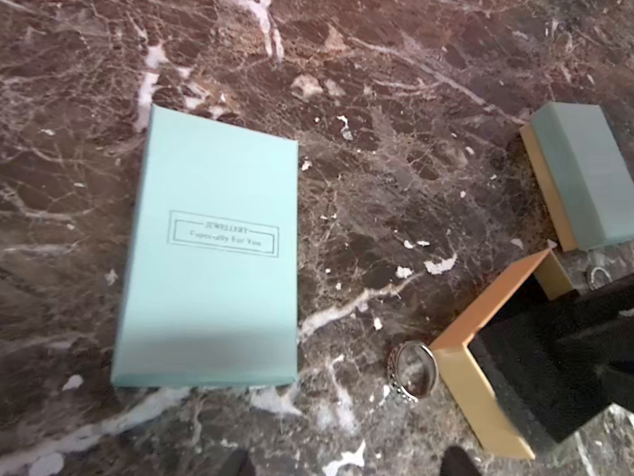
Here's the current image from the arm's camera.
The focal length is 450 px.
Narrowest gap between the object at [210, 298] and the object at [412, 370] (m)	0.056
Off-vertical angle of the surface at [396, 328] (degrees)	90
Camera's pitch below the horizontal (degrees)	59
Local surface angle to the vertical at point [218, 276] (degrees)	89
